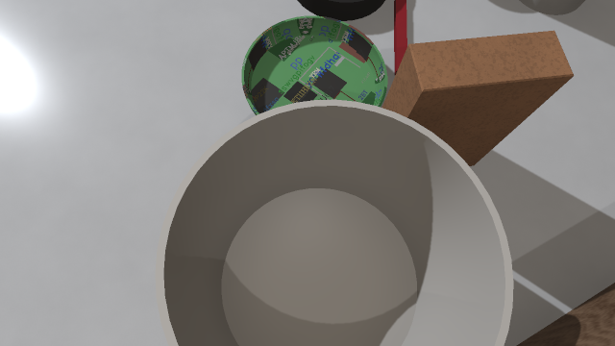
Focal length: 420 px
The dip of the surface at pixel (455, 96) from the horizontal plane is 90 deg.
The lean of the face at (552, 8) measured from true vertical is 2 deg.
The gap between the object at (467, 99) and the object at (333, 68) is 0.8 cm.
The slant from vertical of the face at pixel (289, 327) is 90 deg.
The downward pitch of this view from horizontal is 69 deg.
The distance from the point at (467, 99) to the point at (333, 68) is 16.1 cm.
